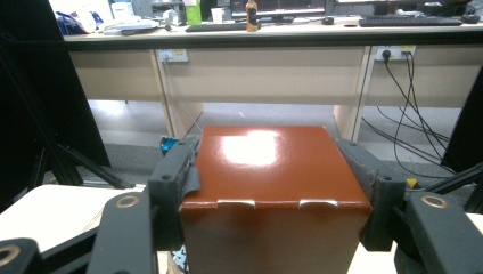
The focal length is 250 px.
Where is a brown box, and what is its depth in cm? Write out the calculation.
Pixel: (276, 214)
Opposite edges: (183, 200), (366, 200)
Size in pixels = 366 - 183 = 183 px
Physical size ≈ 5.0 cm
Distance from the camera = focal length * physical size / size in pixels = 250 * 5.0 / 183 = 6.8 cm
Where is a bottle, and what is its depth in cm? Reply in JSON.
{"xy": [251, 17], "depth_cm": 126.7}
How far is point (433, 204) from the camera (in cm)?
6.0
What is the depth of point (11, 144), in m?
1.09
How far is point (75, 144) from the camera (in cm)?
124.6
